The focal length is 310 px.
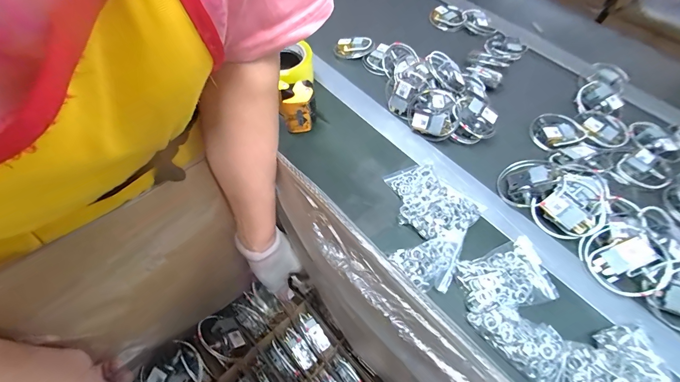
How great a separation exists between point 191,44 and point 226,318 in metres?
0.420

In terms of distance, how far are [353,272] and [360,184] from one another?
19.7 centimetres

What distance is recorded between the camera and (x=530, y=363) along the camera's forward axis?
1.054 ft

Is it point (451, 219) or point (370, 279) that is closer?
point (370, 279)

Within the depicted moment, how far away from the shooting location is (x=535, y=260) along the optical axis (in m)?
0.396

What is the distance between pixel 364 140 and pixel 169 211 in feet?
0.961

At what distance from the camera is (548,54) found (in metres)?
0.660

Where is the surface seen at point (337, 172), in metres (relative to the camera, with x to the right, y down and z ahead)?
(-0.003, -0.028, 0.476)

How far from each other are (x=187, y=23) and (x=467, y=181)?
0.418 m

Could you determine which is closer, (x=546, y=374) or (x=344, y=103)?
(x=546, y=374)

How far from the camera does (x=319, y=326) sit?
511mm

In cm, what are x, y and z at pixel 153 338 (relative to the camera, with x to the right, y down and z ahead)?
(-24.3, 19.1, 40.2)

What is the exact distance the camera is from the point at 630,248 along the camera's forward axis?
0.385 metres

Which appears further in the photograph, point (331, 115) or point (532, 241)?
point (331, 115)

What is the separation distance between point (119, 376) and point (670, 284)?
65.4 centimetres

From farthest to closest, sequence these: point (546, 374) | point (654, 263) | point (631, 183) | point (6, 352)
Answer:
point (631, 183) → point (654, 263) → point (546, 374) → point (6, 352)

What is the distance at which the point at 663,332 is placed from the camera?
360 millimetres

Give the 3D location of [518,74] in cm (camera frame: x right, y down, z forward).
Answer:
(36.1, -23.5, 62.5)

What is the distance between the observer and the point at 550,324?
35.1cm

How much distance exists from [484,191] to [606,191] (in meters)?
0.157

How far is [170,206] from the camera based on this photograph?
327 mm

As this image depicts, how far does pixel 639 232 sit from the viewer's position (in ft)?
1.283

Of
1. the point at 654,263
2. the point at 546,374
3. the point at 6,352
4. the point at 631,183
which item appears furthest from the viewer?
the point at 631,183
